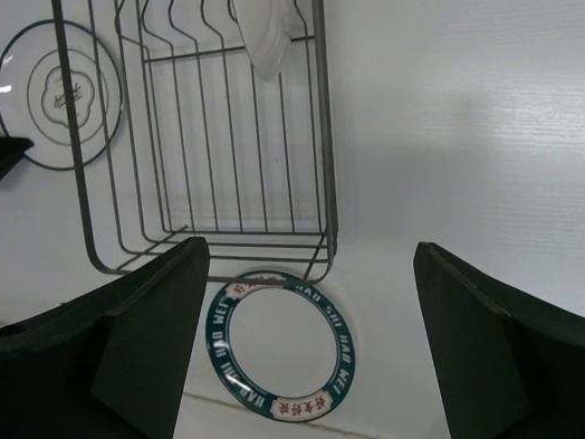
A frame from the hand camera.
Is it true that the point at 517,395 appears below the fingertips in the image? Yes.
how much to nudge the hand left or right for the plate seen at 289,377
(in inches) 1.1 in left.
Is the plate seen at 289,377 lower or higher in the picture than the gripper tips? Lower.
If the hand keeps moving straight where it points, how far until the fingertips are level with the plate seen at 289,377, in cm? 8.3 cm.
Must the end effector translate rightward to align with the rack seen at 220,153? No.
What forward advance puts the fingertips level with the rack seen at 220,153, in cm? 26.8 cm.
